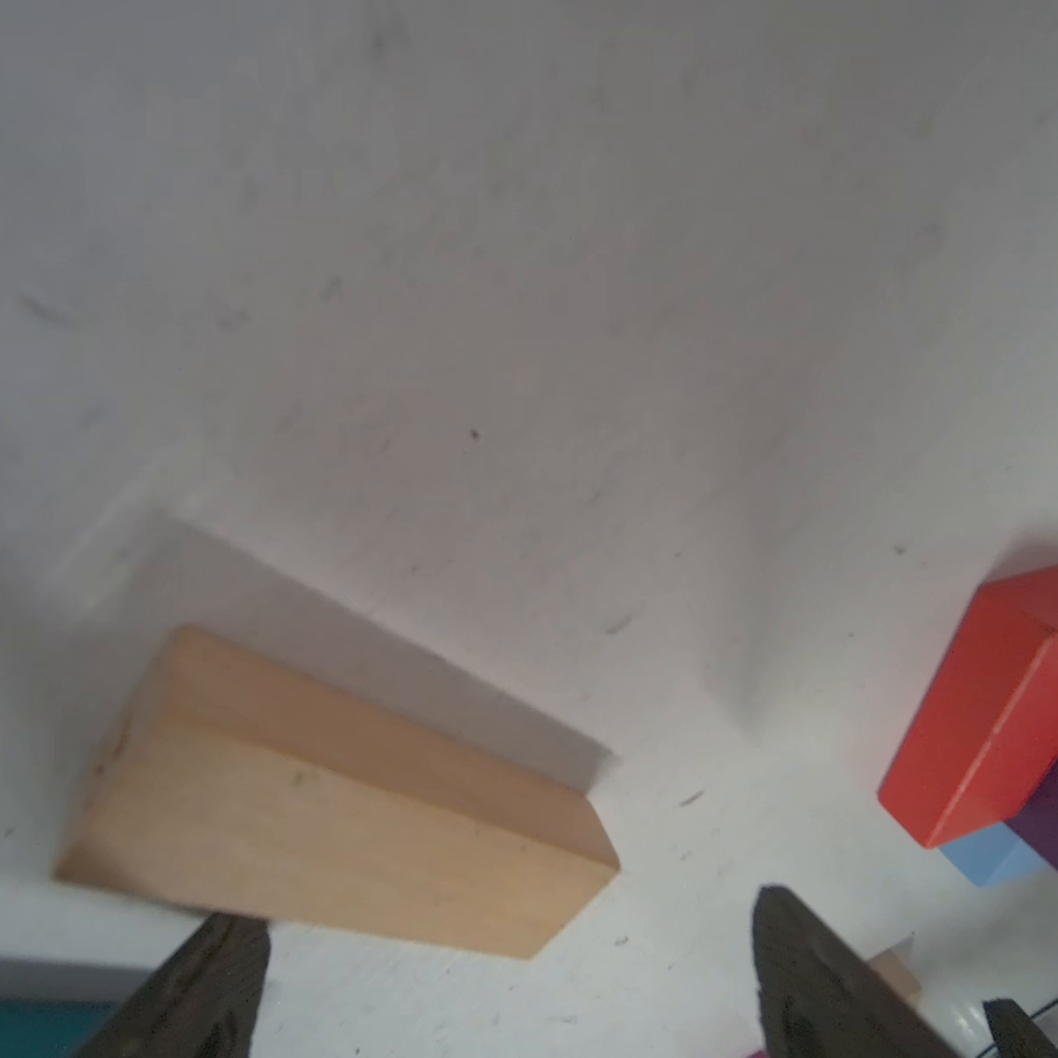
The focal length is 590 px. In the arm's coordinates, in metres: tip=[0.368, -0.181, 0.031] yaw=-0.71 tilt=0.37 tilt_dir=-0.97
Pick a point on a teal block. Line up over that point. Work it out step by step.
Teal block: at (994, 857)
Spot straight below the gripper: (463, 888)
Offset right in the image: about 0.155 m
Offset up in the image: about -0.062 m (measured parallel to the ground, though from here the point appears above the landing spot)
Image right, in the arm's axes = (cos(yaw), sin(yaw)) = (cos(-0.71), sin(-0.71)) = (0.758, -0.652)
Image up, in the arm's axes = (-sin(yaw), cos(yaw)) = (0.652, 0.758)
Move = offset right * image right + offset up * image up = 0.155 * (0.758, -0.652) + (-0.062) * (0.652, 0.758) = (0.077, -0.148) m
New position = tip + move = (0.368, -0.181) + (0.077, -0.148) = (0.445, -0.329) m
Distance to move = sqrt(0.077^2 + (-0.148)^2) = 0.167 m
Lined up already (within 0.02 m)? 0.167 >= 0.02, so no
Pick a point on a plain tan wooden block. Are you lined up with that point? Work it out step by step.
Plain tan wooden block: at (271, 799)
Spot straight below the gripper: (463, 888)
Offset right in the image: about -0.025 m
Offset up in the image: about 0.034 m
Image right, in the arm's axes = (cos(yaw), sin(yaw)) = (cos(-0.71), sin(-0.71)) = (0.758, -0.652)
Image up, in the arm's axes = (-sin(yaw), cos(yaw)) = (0.652, 0.758)
Move = offset right * image right + offset up * image up = -0.025 * (0.758, -0.652) + 0.034 * (0.652, 0.758) = (0.003, 0.042) m
New position = tip + move = (0.368, -0.181) + (0.003, 0.042) = (0.371, -0.139) m
Distance to move = sqrt(0.003^2 + 0.042^2) = 0.042 m
Lined up (within 0.02 m)? 0.042 >= 0.02, so no
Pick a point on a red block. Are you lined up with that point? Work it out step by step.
Red block: at (1054, 626)
Spot straight below the gripper: (463, 888)
Offset right in the image: about 0.117 m
Offset up in the image: about 0.023 m
Image right, in the arm's axes = (cos(yaw), sin(yaw)) = (cos(-0.71), sin(-0.71)) = (0.758, -0.652)
Image up, in the arm's axes = (-sin(yaw), cos(yaw)) = (0.652, 0.758)
Move = offset right * image right + offset up * image up = 0.117 * (0.758, -0.652) + 0.023 * (0.652, 0.758) = (0.104, -0.059) m
New position = tip + move = (0.368, -0.181) + (0.104, -0.059) = (0.472, -0.240) m
Distance to move = sqrt(0.104^2 + (-0.059)^2) = 0.120 m
Lined up (within 0.02 m)? 0.120 >= 0.02, so no
